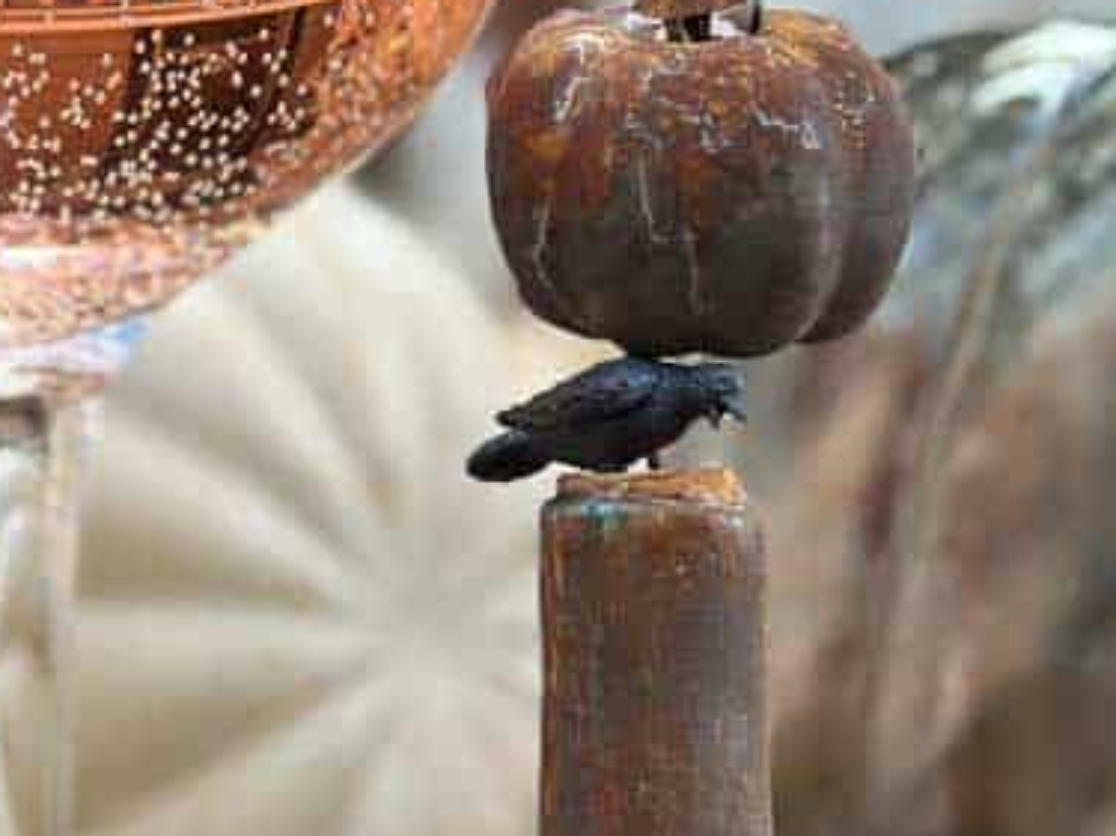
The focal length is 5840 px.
From the viewpoint of this photo, the miniature pumpkin at x=697, y=168 is 50 centimetres away.
The estimated width of the miniature pumpkin at x=697, y=168 is 4 centimetres.
